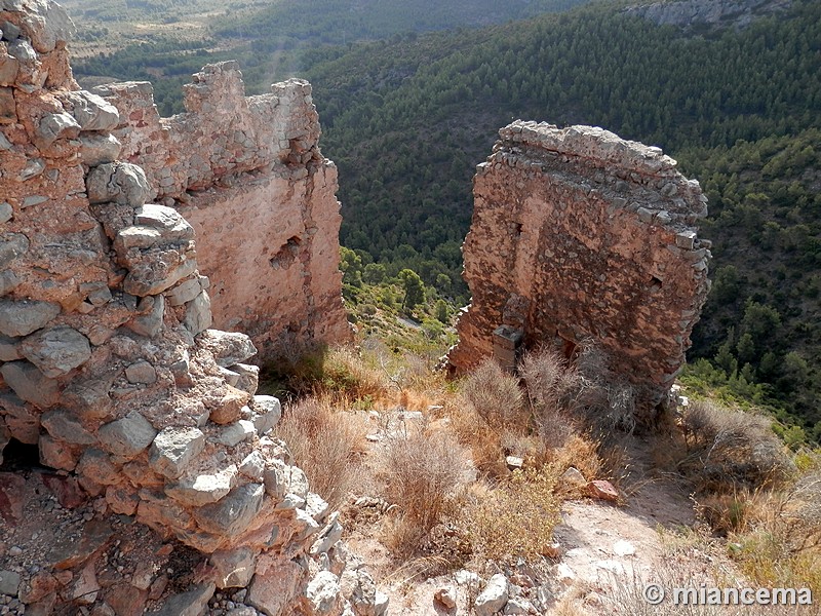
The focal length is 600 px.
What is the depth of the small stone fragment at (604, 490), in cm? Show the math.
Edges: (586, 487), (619, 495)
True span ≈ 26.4 cm
Apparent span = √((619 − 586)² + (495 − 487)²) = 34 px
Depth = focal length × true span / apparent span = 600 × 26.4 / 34 = 465.9 cm
